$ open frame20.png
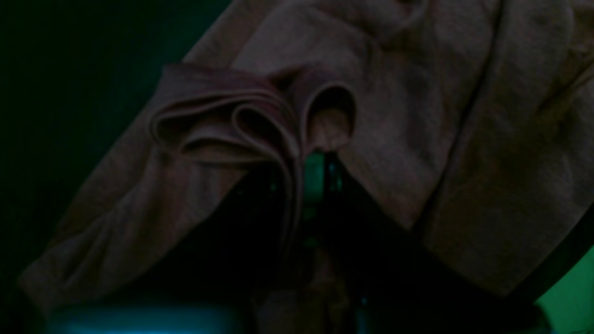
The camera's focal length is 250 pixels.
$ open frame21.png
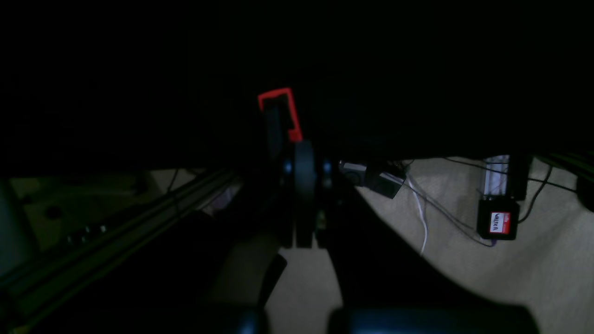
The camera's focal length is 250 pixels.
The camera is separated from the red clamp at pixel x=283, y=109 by 197 mm.
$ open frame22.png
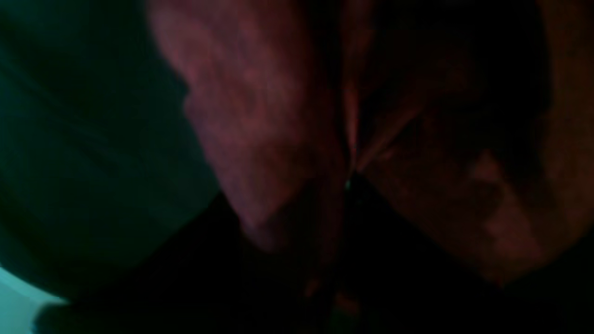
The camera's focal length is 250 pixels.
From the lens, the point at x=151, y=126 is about 146 mm away.
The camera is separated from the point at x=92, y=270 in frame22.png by 270 mm.
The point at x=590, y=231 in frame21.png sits 856 mm from the camera.
